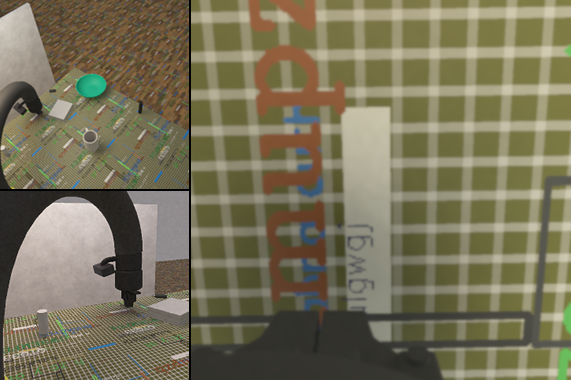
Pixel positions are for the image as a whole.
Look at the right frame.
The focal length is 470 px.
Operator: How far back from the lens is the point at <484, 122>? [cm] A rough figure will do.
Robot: 11 centimeters
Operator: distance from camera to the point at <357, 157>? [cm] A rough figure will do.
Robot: 11 centimeters
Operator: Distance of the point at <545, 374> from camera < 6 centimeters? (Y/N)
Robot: N
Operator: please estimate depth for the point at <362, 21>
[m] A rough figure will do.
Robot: 0.11 meters
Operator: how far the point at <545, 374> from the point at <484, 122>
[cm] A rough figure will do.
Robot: 7 centimeters
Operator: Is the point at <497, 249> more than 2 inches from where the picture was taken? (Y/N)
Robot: Y
